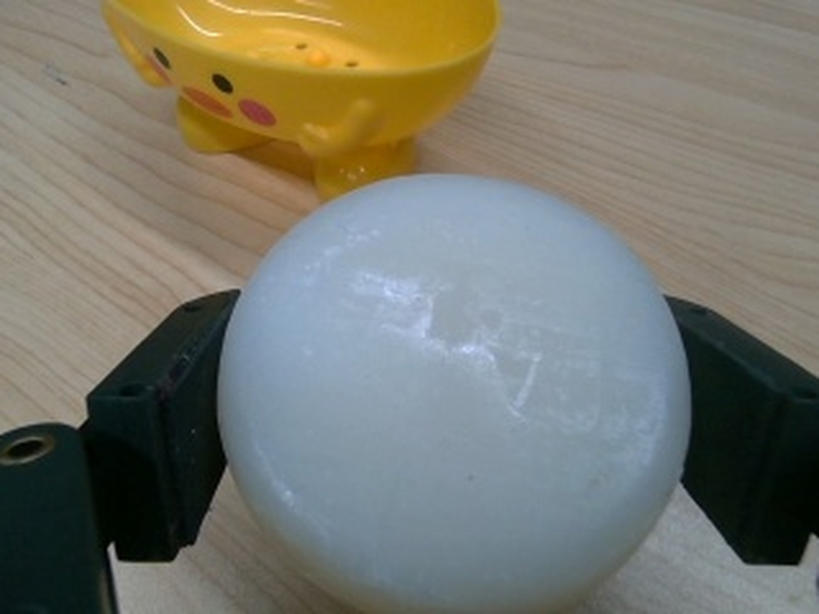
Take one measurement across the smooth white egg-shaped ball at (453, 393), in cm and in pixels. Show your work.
True span ≈ 6.1 cm
Edge pixels: (221, 390), (687, 398)
Span in the image = √((687 - 221)² + (398 - 390)²) = 466 px
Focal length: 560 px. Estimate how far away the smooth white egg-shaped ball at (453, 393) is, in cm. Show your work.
Depth = focal length × true span / span in the image = 560 × 6.1 / 466 = 7.3 cm
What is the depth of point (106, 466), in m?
0.067
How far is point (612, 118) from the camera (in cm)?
19.5
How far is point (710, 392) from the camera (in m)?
0.078
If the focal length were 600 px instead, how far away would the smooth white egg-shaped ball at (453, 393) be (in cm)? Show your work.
Depth = focal length × true span / span in the image = 600 × 6.1 / 466 = 7.9 cm
